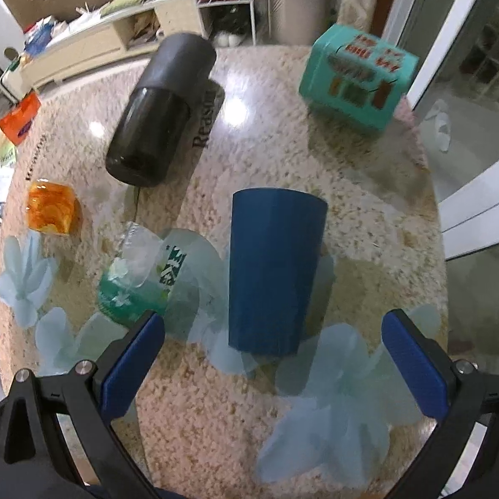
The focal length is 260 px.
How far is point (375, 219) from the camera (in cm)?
24.3
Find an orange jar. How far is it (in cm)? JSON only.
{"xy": [55, 206], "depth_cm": 20.5}
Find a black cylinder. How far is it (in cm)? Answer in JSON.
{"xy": [170, 88], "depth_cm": 20.7}
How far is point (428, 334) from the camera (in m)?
0.215
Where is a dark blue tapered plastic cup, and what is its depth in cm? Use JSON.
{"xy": [276, 225], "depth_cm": 17.1}
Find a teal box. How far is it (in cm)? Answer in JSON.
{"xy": [358, 74], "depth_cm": 18.3}
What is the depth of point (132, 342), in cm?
8.3
